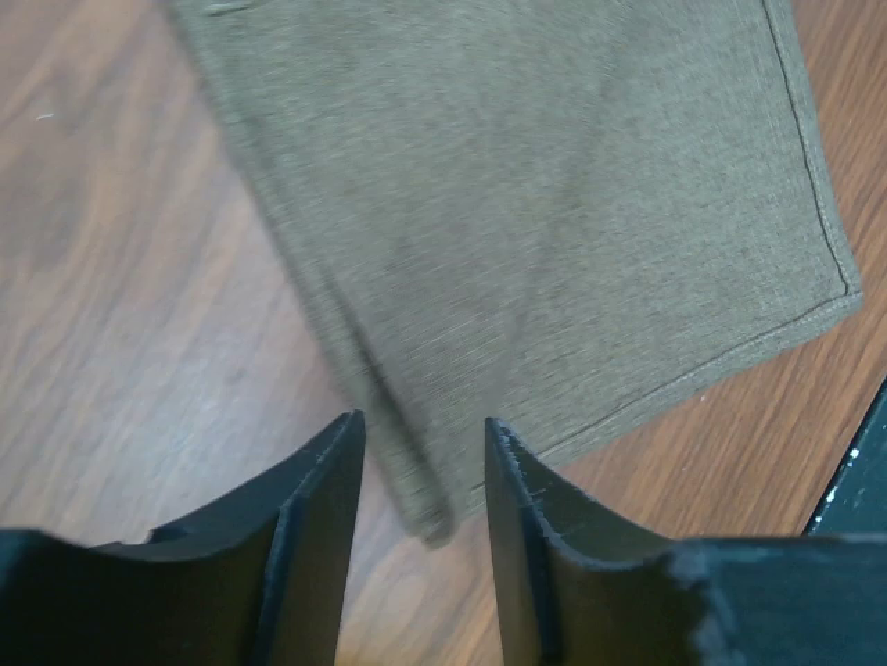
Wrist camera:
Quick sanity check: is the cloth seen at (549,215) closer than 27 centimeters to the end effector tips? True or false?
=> true
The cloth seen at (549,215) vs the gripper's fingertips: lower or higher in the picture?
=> higher
